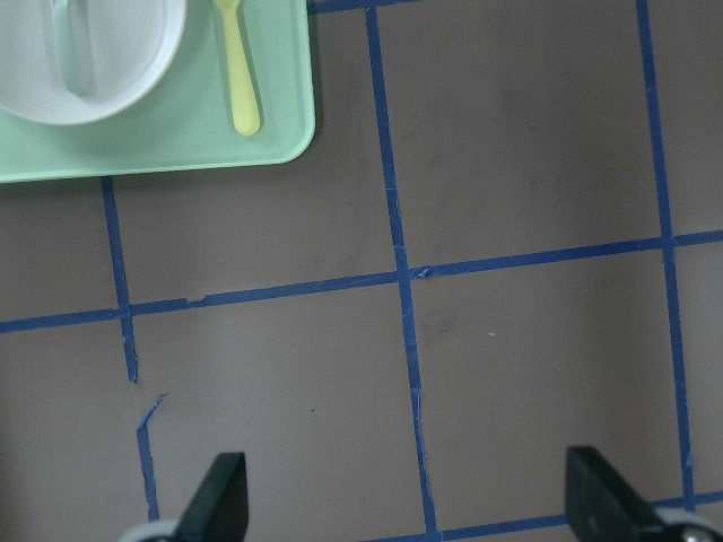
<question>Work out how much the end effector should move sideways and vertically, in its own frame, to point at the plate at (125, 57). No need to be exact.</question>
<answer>Move the gripper 21 cm left and 21 cm up.</answer>
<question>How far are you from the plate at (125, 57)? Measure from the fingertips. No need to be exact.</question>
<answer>I'd put it at 42 cm.</answer>
